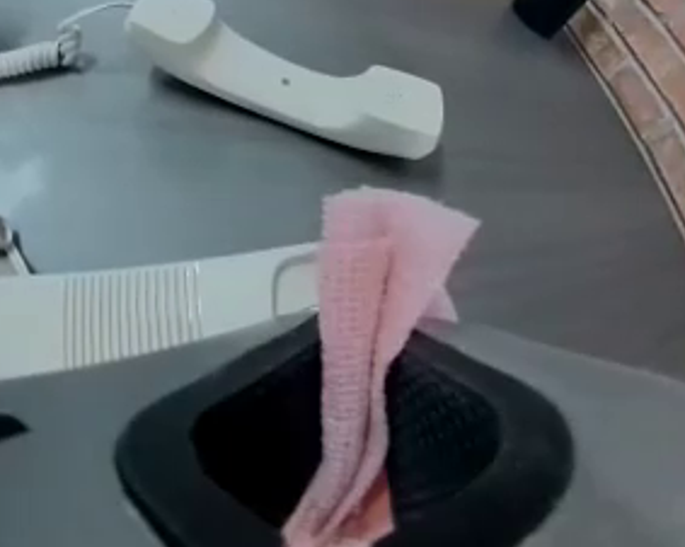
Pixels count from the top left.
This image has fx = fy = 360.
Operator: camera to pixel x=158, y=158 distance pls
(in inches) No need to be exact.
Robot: ~7 in
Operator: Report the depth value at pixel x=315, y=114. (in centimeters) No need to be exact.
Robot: ~20 cm
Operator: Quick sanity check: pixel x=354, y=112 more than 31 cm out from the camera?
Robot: Nope
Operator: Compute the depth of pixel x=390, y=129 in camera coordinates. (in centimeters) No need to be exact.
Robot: ~20 cm
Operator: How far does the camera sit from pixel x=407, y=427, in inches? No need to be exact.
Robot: ~4 in
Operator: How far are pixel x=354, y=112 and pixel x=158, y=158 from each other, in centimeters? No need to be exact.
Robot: ~12 cm
